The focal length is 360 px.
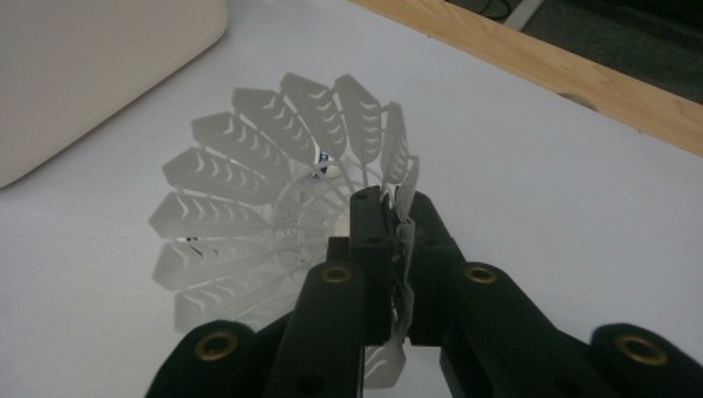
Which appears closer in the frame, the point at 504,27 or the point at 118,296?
the point at 118,296

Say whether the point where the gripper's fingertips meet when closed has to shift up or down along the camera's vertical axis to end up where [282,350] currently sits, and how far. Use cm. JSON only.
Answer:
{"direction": "down", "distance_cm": 1.6}

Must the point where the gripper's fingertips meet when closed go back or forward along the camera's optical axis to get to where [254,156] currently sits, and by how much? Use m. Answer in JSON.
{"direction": "forward", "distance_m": 0.047}

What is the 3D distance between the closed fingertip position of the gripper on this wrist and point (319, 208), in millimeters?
70

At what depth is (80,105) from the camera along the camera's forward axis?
9.59 inches

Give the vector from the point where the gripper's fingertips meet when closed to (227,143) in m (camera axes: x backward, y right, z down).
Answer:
(-0.035, -0.059, -0.029)

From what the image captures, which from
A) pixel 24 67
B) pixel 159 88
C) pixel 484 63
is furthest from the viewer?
pixel 484 63

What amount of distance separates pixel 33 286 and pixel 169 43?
0.619 feet

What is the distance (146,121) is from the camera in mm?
279

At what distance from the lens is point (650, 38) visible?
4.544ft

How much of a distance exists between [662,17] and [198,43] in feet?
6.255

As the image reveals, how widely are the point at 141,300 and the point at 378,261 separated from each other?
0.633ft

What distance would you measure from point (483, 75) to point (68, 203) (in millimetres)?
343

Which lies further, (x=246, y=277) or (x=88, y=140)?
(x=88, y=140)

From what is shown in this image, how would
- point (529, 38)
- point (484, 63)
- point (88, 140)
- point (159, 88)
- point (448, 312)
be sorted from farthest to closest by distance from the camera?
point (529, 38) → point (484, 63) → point (159, 88) → point (88, 140) → point (448, 312)

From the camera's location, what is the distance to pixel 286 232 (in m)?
0.177

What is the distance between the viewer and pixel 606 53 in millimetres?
1328

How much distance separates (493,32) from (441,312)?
0.400 m

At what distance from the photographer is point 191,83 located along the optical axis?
0.301m

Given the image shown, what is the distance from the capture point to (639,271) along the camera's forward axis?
0.803 ft

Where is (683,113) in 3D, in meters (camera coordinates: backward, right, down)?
(-0.346, 0.321, -0.082)

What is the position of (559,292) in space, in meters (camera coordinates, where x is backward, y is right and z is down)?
(-0.234, 0.136, 0.062)

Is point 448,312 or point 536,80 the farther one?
point 536,80

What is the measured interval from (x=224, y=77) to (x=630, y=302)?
1.135ft

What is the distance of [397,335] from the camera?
0.084 meters

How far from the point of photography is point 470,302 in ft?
0.210

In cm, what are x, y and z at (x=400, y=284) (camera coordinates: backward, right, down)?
(-8.3, 1.1, 2.0)
